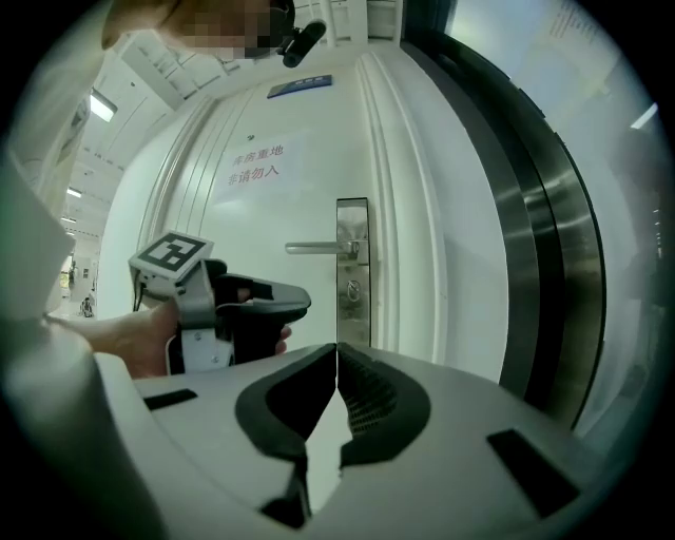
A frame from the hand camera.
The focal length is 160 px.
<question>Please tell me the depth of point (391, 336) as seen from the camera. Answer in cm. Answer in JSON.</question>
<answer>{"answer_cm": 26.6}</answer>
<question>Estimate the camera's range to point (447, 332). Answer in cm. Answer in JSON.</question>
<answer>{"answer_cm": 26.4}</answer>
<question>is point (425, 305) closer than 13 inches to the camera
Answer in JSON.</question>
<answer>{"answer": true}</answer>
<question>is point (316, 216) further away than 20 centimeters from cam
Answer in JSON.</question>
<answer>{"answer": true}</answer>
